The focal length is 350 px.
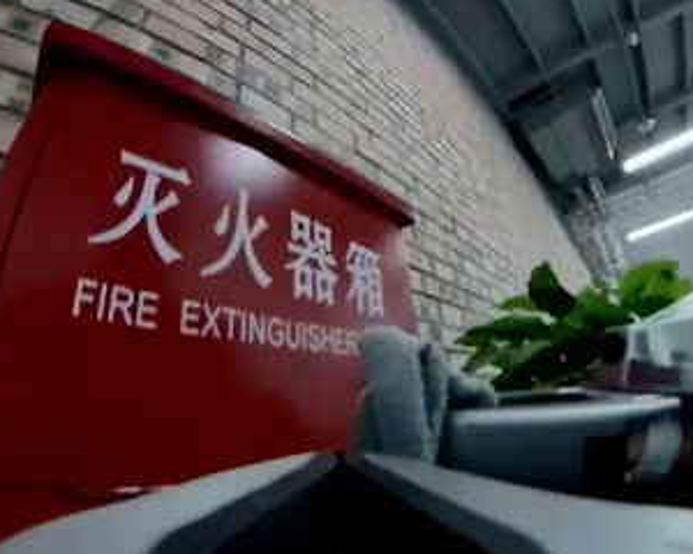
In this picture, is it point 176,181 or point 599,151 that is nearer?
point 176,181

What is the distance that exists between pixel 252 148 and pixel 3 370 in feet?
0.679

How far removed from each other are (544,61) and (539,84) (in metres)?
0.223

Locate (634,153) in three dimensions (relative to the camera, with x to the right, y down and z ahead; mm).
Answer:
(2998, -1293, 2993)

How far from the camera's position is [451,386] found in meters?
0.134

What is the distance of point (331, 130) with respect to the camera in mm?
716

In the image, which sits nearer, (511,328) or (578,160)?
(511,328)

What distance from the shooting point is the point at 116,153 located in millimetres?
164

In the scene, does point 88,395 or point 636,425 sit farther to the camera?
point 88,395

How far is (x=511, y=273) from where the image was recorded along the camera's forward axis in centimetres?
142.3

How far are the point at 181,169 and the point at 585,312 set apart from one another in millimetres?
566

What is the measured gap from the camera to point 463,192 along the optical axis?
1241 mm

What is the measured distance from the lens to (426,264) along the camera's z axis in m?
0.836

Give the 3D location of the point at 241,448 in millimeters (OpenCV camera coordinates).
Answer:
(-55, 92, 168)

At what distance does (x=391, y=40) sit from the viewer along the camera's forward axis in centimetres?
129.9

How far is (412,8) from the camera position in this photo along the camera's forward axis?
76.89 inches

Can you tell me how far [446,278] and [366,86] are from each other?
0.587 m

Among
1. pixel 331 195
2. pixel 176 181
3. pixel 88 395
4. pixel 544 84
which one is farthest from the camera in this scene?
pixel 544 84

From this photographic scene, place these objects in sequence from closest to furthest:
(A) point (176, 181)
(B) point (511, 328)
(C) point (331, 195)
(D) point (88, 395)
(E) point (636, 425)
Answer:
(E) point (636, 425) → (D) point (88, 395) → (A) point (176, 181) → (C) point (331, 195) → (B) point (511, 328)

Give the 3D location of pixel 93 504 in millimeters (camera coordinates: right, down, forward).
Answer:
(-105, 96, 108)

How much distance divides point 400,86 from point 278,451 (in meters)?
1.264

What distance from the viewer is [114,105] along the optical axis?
170 mm

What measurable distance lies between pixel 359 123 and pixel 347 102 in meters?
0.061
